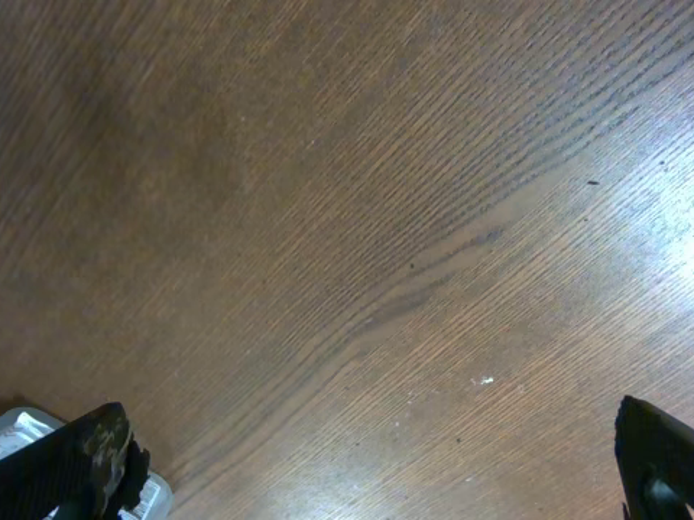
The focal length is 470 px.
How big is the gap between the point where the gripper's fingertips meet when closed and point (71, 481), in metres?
0.050

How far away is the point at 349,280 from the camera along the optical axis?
0.789 feet

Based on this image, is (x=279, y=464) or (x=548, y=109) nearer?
(x=548, y=109)

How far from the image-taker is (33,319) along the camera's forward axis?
0.263m

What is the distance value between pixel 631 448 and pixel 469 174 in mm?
149

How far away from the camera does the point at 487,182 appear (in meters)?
0.217

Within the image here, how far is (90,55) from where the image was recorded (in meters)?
0.210

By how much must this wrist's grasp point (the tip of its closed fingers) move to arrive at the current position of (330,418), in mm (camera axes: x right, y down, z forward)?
(-11, 57, 178)

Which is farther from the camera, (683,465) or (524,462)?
(524,462)

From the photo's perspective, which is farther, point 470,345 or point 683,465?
point 470,345

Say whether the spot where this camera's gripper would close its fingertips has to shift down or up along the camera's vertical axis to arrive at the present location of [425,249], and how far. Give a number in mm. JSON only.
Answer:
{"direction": "up", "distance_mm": 40}

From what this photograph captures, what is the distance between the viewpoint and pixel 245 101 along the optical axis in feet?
0.698

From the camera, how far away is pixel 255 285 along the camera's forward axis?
0.245 meters

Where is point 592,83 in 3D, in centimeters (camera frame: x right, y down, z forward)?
(10.6, -7.6, 19.9)

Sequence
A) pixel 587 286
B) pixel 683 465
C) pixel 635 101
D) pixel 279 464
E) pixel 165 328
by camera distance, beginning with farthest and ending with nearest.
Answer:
pixel 279 464, pixel 165 328, pixel 587 286, pixel 635 101, pixel 683 465

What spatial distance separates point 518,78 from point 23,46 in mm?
220

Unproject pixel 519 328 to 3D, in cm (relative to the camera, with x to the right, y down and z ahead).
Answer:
(9.1, 3.6, 24.4)

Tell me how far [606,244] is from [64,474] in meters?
0.231

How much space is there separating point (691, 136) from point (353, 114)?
0.151m

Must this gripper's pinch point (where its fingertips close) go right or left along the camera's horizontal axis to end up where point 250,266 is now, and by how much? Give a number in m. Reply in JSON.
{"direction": "left", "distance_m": 0.051}

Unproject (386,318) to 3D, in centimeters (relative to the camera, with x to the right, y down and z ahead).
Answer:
(2.1, 3.1, 24.7)

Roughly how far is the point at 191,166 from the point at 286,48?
7.1cm

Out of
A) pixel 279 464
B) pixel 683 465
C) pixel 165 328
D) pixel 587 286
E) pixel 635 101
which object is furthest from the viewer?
pixel 279 464

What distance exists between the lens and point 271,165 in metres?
0.222

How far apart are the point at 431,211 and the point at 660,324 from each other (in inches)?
5.27

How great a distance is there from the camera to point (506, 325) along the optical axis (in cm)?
24.3

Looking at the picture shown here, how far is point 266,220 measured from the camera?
23.2cm
